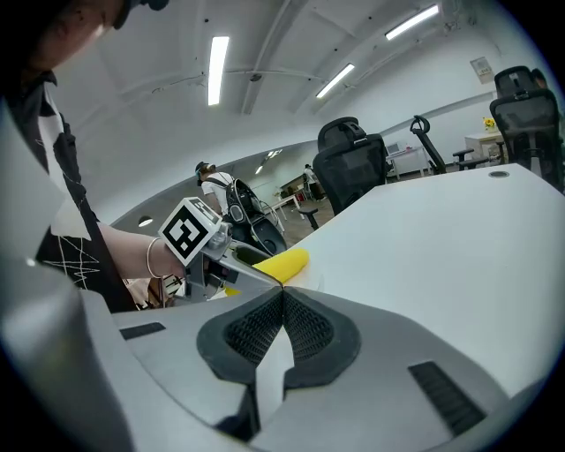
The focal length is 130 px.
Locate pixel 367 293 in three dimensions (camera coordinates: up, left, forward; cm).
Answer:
(-9.0, -10.5, 14.1)

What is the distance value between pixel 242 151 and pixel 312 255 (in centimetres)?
360.6

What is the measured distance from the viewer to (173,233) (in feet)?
0.485

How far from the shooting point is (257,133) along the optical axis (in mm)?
3254

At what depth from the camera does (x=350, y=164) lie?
633mm

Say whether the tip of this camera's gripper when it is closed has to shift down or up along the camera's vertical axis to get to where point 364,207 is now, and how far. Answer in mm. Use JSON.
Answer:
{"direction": "up", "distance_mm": 101}

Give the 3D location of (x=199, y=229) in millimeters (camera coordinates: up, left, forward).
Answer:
(-9, 108, 154)

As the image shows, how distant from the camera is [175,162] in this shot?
2447 millimetres

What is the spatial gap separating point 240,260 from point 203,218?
8.0 cm

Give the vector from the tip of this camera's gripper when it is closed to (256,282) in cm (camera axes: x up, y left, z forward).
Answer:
(-3.1, 3.2, 6.8)

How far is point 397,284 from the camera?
0.126 meters

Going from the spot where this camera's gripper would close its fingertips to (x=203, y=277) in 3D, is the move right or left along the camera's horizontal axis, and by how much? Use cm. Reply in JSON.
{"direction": "left", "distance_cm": 10.4}

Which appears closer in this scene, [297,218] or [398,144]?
[398,144]

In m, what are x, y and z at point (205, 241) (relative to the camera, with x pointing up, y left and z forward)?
(-0.024, 0.100, 0.153)

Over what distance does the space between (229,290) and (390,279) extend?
0.794ft

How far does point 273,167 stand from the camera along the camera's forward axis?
4.949 metres

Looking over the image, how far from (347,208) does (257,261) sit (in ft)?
1.274

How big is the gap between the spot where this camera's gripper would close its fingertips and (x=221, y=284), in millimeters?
124

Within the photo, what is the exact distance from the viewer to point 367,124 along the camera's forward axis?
9.935 ft

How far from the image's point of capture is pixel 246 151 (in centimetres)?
317.9

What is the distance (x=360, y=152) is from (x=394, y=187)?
302 mm

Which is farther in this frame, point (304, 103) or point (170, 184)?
point (304, 103)

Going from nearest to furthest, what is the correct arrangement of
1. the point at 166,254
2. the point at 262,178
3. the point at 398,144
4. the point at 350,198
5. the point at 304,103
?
the point at 166,254 < the point at 350,198 < the point at 398,144 < the point at 304,103 < the point at 262,178

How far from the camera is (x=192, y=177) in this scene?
8.797 feet

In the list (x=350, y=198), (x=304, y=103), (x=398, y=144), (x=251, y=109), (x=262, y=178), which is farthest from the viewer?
(x=262, y=178)

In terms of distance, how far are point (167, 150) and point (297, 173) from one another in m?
4.338

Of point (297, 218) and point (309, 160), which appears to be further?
point (309, 160)
